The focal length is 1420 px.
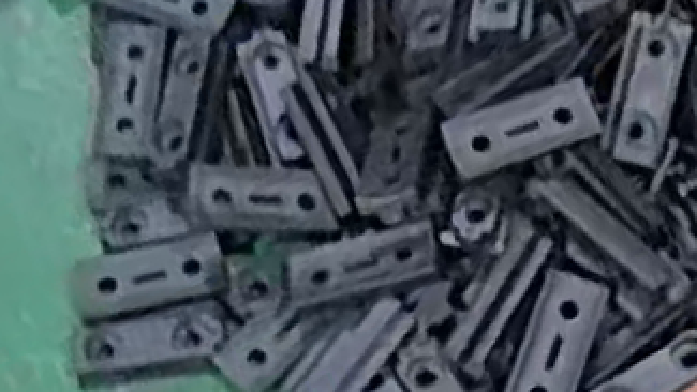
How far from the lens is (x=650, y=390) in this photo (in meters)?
0.31

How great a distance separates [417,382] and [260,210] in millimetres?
53

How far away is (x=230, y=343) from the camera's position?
33.0cm

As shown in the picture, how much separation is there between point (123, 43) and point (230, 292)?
0.223 ft

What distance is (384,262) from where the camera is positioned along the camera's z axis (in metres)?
0.32

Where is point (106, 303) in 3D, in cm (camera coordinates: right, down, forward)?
(-5.6, 2.5, 33.5)

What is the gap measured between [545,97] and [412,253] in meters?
0.05

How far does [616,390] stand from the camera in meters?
0.31

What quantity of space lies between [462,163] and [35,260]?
106 mm

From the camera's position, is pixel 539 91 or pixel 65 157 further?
pixel 65 157

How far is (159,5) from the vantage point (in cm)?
35.3

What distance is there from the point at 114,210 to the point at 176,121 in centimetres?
2.6

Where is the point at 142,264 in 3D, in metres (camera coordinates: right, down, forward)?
(-0.048, 0.016, 0.339)

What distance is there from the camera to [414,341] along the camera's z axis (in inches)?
12.49

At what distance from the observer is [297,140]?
334 millimetres

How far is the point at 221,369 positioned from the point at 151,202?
0.04m

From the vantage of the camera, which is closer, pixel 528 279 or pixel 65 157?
pixel 528 279

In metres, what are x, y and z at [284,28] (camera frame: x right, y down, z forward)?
(-0.016, -0.041, 0.347)

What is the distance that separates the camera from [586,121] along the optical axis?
1.049 ft

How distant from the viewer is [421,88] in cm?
33.6
